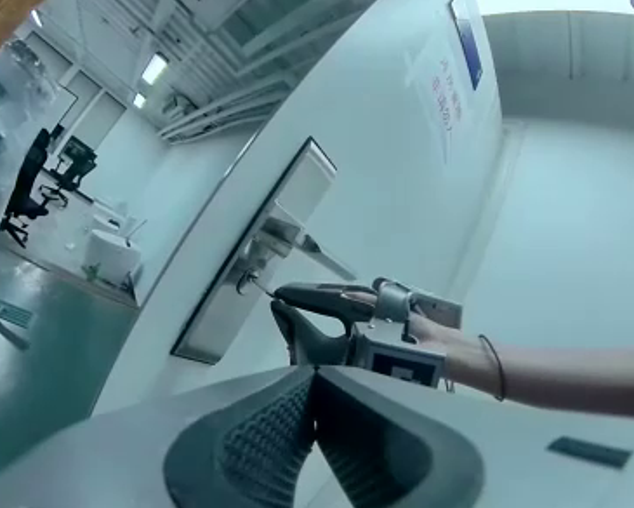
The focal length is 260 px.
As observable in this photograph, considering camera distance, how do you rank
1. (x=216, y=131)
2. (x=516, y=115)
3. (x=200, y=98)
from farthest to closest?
(x=216, y=131) → (x=200, y=98) → (x=516, y=115)

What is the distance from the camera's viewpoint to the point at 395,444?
66 millimetres

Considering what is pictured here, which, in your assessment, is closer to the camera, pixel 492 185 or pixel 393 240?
pixel 393 240

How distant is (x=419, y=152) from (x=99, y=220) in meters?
4.977

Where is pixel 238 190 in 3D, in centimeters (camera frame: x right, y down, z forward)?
(-9.1, -7.3, 29.0)

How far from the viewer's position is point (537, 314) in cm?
74.9

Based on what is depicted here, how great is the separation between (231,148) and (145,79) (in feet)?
5.743

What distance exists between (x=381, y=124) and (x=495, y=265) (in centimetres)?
77.9

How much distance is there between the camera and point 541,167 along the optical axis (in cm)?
89.8

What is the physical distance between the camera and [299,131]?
1.041 feet

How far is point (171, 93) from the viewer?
3.514 metres

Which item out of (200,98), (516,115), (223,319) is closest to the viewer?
(223,319)

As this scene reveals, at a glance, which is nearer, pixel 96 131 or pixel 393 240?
pixel 393 240

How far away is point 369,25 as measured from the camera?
1.078 ft

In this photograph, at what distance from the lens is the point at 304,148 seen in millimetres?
328

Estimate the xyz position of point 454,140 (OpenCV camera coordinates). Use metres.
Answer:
(0.385, -0.312, 0.645)

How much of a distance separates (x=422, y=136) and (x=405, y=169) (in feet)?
0.317

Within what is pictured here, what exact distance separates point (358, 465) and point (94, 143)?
5788 mm

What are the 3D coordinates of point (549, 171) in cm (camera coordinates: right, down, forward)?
(99.3, -33.3, 87.2)

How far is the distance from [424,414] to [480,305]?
987mm

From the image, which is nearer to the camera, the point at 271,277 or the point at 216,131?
the point at 271,277

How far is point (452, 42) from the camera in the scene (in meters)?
0.508

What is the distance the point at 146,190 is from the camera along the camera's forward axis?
14.609 ft
